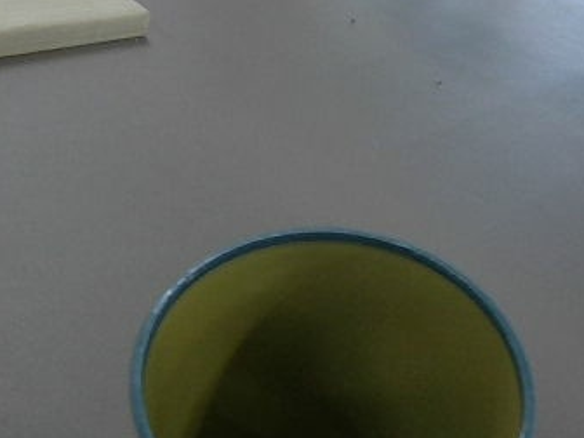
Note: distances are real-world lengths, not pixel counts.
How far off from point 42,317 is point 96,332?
2.1 centimetres

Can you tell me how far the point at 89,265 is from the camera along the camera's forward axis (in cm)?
33.8

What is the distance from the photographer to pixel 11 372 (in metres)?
0.284

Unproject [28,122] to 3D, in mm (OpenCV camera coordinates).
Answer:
(-132, -48, 406)

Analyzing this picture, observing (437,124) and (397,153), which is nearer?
(397,153)

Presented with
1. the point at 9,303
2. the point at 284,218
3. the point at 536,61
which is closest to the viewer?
the point at 9,303

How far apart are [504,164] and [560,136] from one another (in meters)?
0.089

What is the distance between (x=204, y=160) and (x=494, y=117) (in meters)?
0.255

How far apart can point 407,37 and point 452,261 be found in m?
0.295

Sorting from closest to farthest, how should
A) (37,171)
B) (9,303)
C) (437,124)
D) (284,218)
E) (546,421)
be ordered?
1. (9,303)
2. (546,421)
3. (37,171)
4. (284,218)
5. (437,124)

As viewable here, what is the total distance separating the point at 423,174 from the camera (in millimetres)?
488

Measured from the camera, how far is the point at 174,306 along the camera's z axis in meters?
0.175

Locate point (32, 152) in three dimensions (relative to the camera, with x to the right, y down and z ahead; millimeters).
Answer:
(-125, -32, 389)

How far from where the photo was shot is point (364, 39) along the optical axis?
2.071 feet

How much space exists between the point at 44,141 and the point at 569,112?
422 mm

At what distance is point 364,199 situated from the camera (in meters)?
0.446

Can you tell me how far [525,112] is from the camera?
0.615 meters

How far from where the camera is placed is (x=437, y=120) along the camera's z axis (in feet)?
1.818

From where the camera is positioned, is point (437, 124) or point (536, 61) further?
point (536, 61)

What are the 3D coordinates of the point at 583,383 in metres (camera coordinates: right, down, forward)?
(0.135, 0.076, 0.376)

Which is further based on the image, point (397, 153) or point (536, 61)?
point (536, 61)

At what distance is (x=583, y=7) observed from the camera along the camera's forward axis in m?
0.898

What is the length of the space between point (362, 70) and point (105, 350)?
0.343 meters
